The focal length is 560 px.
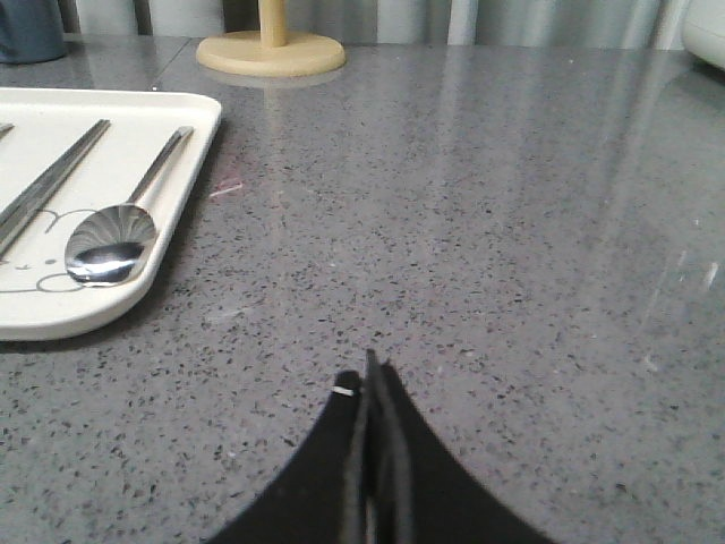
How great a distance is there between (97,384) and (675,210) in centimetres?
30.5

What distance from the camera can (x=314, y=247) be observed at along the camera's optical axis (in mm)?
268

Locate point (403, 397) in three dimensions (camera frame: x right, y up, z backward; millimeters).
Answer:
(8, -24, -99)

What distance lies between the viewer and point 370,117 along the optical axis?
432 mm

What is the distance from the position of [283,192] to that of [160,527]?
0.658 ft

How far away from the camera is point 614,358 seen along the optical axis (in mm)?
212

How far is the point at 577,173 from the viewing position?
1.167ft

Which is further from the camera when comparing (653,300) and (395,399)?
(653,300)

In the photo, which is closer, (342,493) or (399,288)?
(342,493)

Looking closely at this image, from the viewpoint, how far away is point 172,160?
0.34 meters

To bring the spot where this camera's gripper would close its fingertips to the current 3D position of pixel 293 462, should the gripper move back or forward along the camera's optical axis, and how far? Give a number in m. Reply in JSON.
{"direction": "back", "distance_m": 0.037}

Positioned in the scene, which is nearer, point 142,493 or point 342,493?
point 342,493

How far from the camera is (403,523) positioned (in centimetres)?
6.4

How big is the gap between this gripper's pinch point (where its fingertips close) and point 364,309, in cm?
11.4

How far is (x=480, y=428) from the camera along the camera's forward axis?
0.18 m

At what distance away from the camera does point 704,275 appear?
26.2 cm

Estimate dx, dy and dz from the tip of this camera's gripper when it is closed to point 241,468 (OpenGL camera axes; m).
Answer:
(-0.037, -0.030, -0.048)

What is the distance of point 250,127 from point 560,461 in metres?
0.31

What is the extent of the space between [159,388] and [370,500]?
118 millimetres

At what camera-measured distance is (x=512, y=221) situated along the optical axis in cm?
29.8

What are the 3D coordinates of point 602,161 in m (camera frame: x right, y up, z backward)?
(0.162, 0.065, -0.374)

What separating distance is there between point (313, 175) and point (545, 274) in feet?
0.49

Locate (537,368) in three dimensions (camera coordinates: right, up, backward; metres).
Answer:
(0.065, -0.040, -0.205)

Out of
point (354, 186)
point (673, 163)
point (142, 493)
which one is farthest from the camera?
point (673, 163)

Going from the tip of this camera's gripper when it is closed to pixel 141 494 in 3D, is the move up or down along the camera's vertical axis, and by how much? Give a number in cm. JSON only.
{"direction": "down", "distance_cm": 3.4}

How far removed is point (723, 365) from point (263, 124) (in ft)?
1.04

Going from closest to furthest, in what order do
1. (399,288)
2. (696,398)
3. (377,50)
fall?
(696,398)
(399,288)
(377,50)
